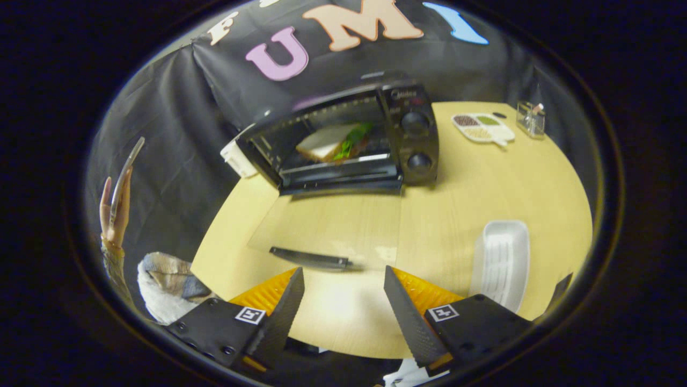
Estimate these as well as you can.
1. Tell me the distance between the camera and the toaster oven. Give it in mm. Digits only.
280
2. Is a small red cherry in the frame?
Nope
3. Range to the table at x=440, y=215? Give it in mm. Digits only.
247
